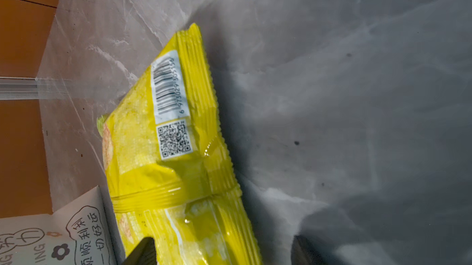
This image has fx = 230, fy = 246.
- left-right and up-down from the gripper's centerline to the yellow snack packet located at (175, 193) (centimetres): 2.1 left; 1.1 up
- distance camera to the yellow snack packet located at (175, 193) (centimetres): 10.6
